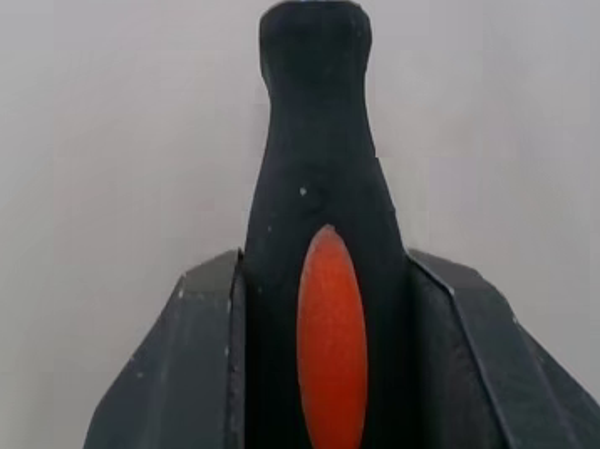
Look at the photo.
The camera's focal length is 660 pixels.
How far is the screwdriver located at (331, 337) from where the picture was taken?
Its depth is about 7.8 cm.
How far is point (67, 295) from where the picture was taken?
Its depth is about 12.6 cm.
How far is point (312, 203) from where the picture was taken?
Its depth is about 8.5 cm.
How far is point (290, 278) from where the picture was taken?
Its depth is about 8.2 cm.
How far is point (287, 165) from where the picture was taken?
Its depth is about 8.8 cm.
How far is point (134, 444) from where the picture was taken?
Its depth is about 5.9 cm.
